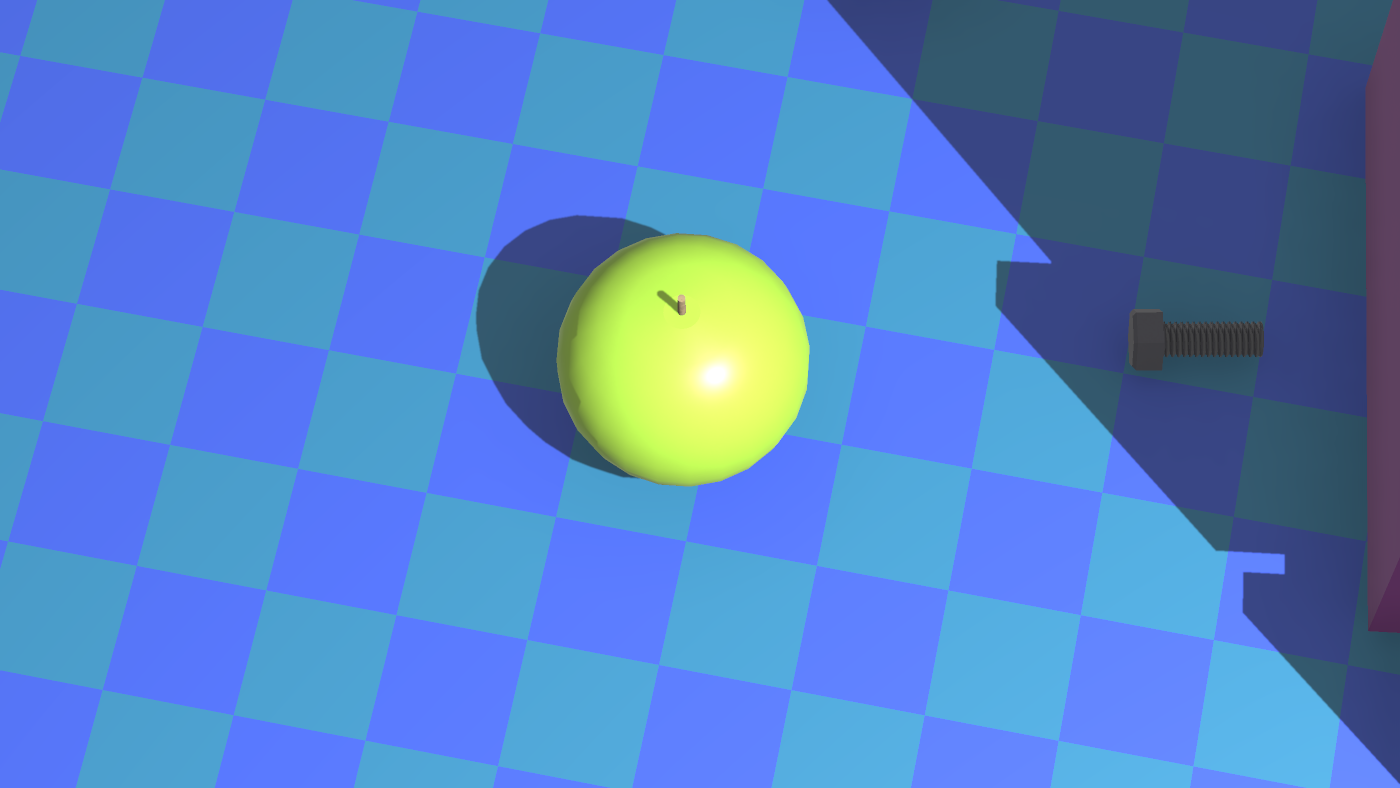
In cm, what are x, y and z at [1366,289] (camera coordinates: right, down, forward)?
(21.7, -3.4, 129.8)

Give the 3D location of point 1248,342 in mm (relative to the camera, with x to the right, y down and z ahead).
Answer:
(176, -17, 1279)

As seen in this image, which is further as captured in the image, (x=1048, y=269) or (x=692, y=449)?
(x=1048, y=269)

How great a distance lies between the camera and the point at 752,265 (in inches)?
48.67

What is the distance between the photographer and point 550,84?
1331 mm

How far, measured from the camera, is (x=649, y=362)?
47.81 inches

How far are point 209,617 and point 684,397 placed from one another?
17.1 centimetres

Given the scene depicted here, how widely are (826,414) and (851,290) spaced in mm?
45

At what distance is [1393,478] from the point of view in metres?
1.21

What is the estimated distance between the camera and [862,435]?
1280 mm

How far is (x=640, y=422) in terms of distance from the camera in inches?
48.01

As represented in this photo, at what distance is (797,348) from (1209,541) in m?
0.15

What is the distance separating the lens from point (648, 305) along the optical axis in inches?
48.01

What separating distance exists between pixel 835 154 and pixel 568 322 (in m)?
0.13

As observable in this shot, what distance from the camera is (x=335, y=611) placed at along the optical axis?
1.26m

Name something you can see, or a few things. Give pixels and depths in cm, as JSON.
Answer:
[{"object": "bolt", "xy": [1187, 339], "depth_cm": 127.8}]

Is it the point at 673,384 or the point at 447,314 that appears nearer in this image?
the point at 673,384

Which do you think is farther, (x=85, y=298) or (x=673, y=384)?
(x=85, y=298)
